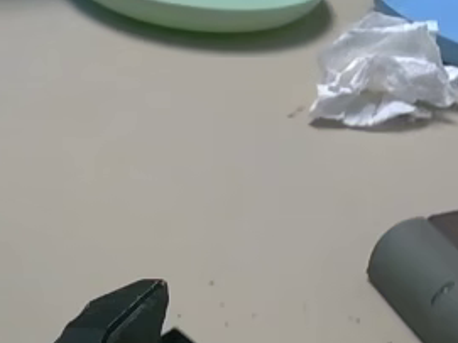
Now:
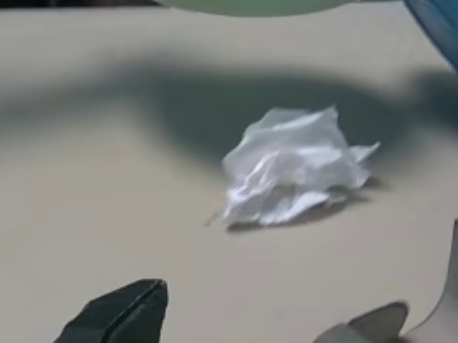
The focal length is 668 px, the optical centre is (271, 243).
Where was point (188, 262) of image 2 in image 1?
[270, 152]
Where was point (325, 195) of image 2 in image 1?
[412, 107]
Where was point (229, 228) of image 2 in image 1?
[312, 123]
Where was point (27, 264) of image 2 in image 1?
[113, 120]
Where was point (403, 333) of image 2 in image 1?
out of view
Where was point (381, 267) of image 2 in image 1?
out of view
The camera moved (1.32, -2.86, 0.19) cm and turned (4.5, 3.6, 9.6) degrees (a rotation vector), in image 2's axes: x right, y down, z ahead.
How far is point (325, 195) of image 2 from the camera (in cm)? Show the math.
Match in image 1: (412, 107)
Lens distortion: small
Corrected for the turn = (412, 107) rotated by (-4.5, -3.6, -9.6) degrees = (348, 144)
Parallax in y = 144 - 195 = -51 px
Pixels from centre = 144 - 243 = -99 px
Depth = (focal length × move down - pixels from centre × move ahead) / parallax = (668 × (-2.86) - (-99) × 0.19) / (-51) = (-1910.48 - (-18.81)) / (-51) = -1891.67 / (-51) = 37.1 cm
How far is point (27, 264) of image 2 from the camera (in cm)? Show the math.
Match in image 1: (113, 120)
Lens distortion: small
Corrected for the turn = (113, 120) rotated by (-4.5, -3.6, -9.6) degrees = (56, 203)
Parallax in y = 203 - 264 = -61 px
Pixels from centre = 203 - 243 = -40 px
Depth = (focal length × move down - pixels from centre × move ahead) / parallax = (668 × (-2.86) - (-40) × 0.19) / (-61) = (-1910.48 - (-7.6)) / (-61) = -1902.88 / (-61) = 31.2 cm
